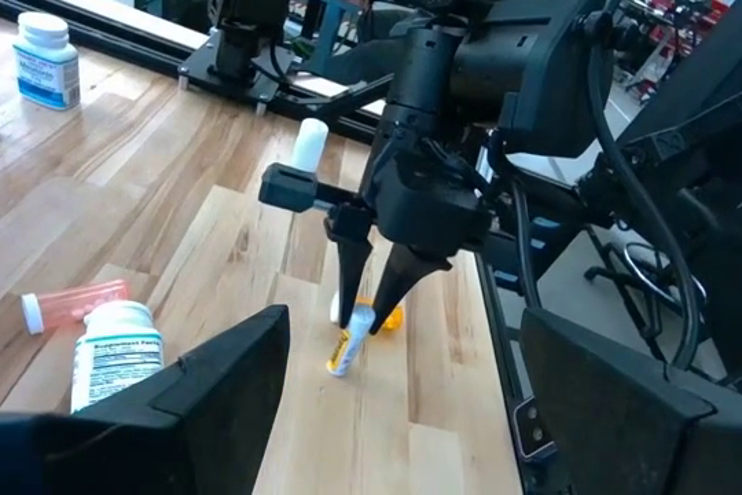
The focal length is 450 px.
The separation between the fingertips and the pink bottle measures 12 inches.
